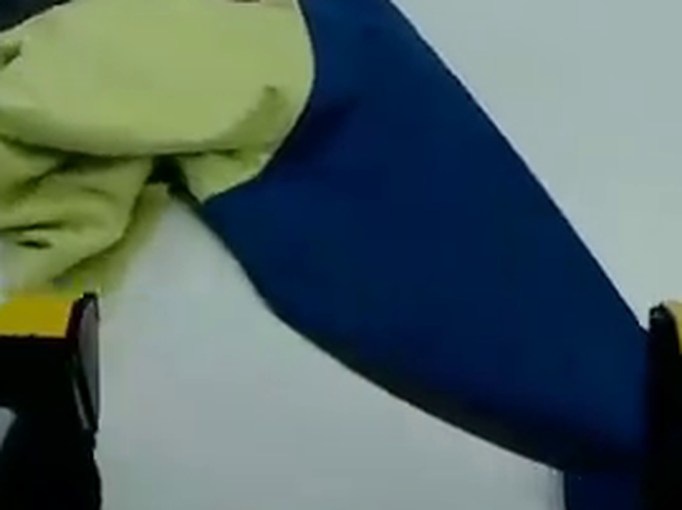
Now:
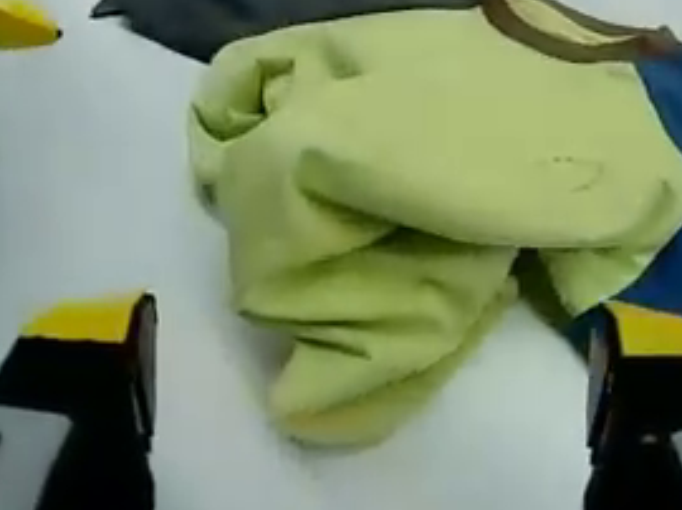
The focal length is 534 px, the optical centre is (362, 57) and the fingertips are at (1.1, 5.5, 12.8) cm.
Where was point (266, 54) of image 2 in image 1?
[7, 40]
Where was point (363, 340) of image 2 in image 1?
[49, 236]
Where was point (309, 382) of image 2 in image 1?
[23, 271]
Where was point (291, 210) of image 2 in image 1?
out of view
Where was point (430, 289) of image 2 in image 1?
[92, 195]
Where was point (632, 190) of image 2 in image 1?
[244, 98]
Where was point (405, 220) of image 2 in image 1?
[66, 147]
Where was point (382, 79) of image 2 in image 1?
[73, 43]
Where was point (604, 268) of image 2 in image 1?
[228, 167]
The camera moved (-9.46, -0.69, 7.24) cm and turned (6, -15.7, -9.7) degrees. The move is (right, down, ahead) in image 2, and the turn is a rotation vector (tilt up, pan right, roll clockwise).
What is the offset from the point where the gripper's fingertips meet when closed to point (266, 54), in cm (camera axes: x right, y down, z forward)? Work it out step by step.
Same point in image 1: (7, 40)
Lens distortion: too large to triangulate
Estimated depth ≈ 27.7 cm
Right of the camera = (x − centre x) × depth / focal length = (266 − 362) × 27.7 / 534 = -5.0 cm
Down from the camera = (y − centre y) × depth / focal length = (54 − 57) × 27.7 / 534 = -0.2 cm
From the fingertips = (right, down, depth) − fingertips = (-5.0, -0.2, 27.7) − (1.1, 5.5, 12.8) = (-6.1, -5.7, 14.9) cm
Would the fingertips close on that exact spot? no
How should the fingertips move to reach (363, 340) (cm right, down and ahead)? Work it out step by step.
Same point in image 1: (49, 236)
Lens distortion: too large to triangulate
Estimated depth ≈ 14.9 cm
Right of the camera ≈ 0.0 cm
Down from the camera ≈ 8.8 cm
From the fingertips = (right, down, depth) − fingertips = (0.0, 8.8, 14.9) − (1.1, 5.5, 12.8) = (-1.1, 3.3, 2.1) cm
Would the fingertips close on that exact spot? no
